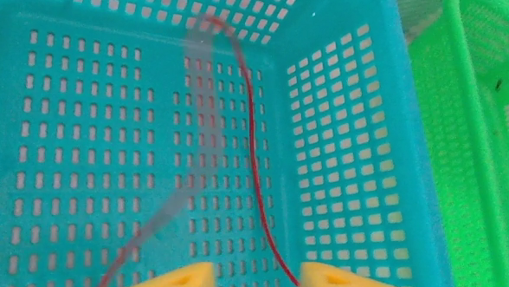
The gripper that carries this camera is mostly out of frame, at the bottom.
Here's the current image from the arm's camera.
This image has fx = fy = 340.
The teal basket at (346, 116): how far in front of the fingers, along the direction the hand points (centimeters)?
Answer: ~15.2 cm.
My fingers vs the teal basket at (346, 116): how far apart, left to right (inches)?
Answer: Right 2.5 in.
